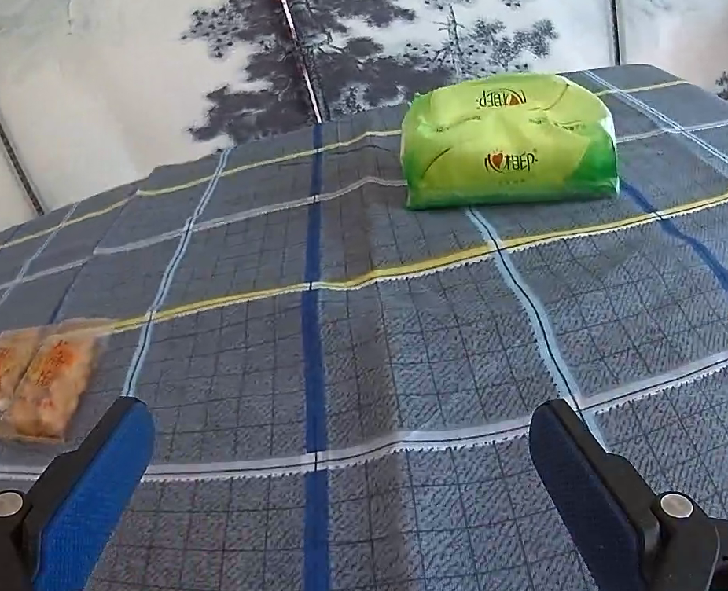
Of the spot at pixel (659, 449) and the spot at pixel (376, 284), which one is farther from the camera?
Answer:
spot at pixel (376, 284)
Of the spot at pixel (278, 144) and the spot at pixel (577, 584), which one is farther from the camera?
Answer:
spot at pixel (278, 144)
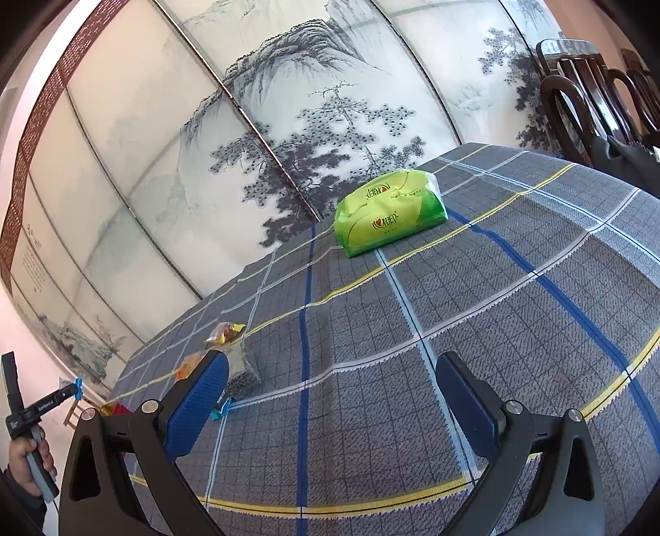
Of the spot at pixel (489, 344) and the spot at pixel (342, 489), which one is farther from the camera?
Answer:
spot at pixel (489, 344)
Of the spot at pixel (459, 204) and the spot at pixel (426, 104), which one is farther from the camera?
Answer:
spot at pixel (426, 104)
